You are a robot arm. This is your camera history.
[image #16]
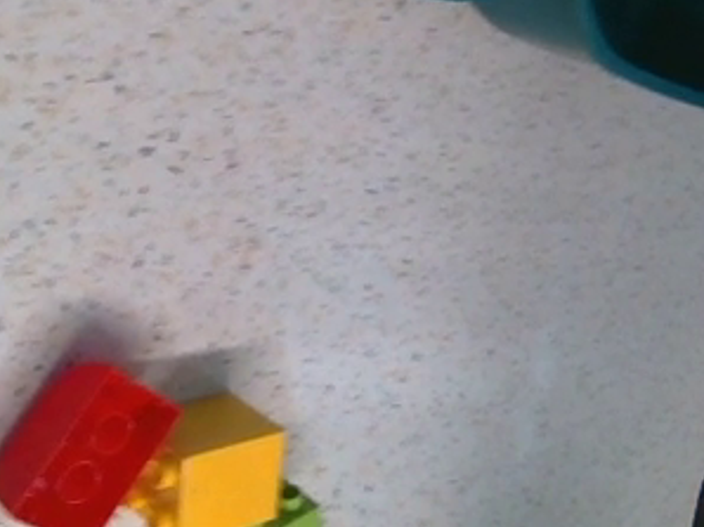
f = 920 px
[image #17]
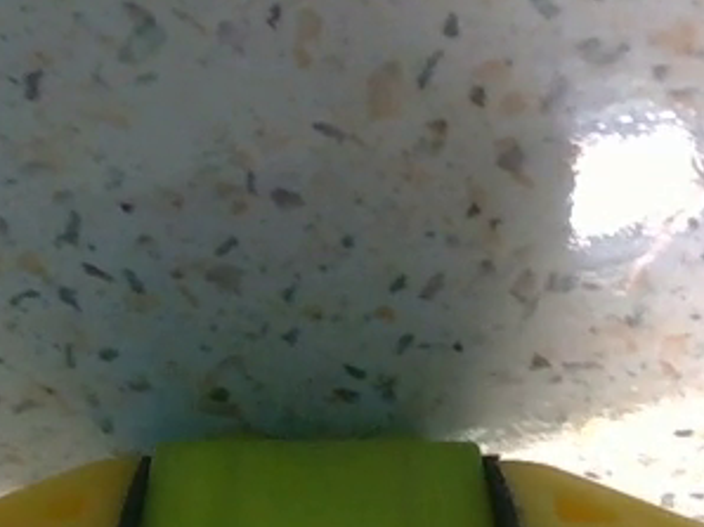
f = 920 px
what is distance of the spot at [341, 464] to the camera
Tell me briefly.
It's about 88 millimeters away.
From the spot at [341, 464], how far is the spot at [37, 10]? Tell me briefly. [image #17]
Roughly 49 millimeters in a straight line.
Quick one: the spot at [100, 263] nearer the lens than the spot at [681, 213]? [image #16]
Yes
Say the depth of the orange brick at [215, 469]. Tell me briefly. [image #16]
About 282 millimeters from the camera.
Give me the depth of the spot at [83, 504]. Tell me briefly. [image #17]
Roughly 80 millimeters from the viewpoint.
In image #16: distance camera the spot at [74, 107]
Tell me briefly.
Its depth is about 249 millimeters.
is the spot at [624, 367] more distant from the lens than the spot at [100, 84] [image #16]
Yes
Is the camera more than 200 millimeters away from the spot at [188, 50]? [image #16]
Yes
